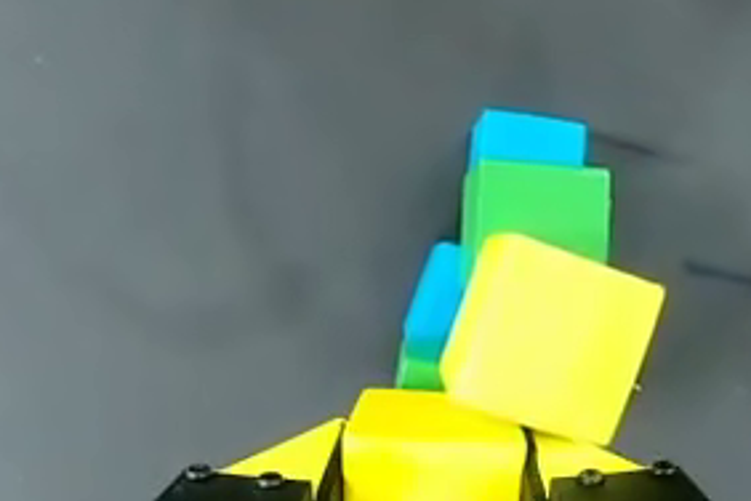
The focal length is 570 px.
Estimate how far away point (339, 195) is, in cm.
17.7
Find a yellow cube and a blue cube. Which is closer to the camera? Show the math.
Yellow cube: pixel (549, 339), depth: about 9.1 cm
Blue cube: pixel (507, 134), depth: about 15.2 cm
Comparison: 9.1 < 15.2
Closer to the camera: yellow cube
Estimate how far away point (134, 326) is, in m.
0.17
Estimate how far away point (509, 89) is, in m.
0.18
